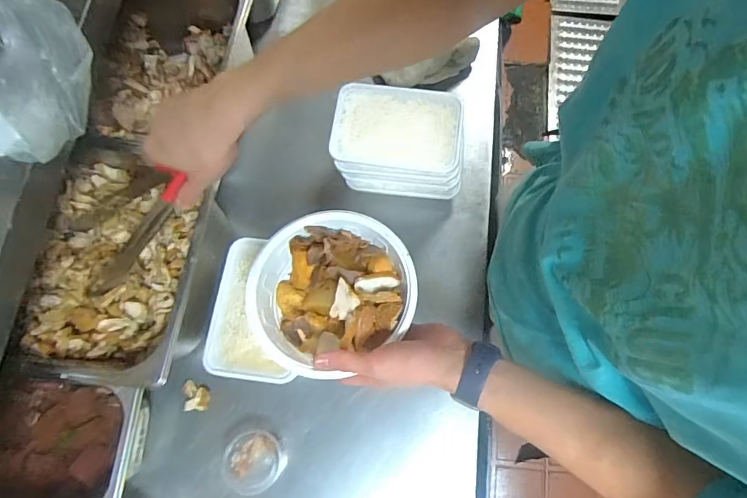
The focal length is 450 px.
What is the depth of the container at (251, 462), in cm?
56.3
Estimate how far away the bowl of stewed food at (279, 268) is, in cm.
48.4
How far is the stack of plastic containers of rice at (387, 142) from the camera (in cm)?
62.3
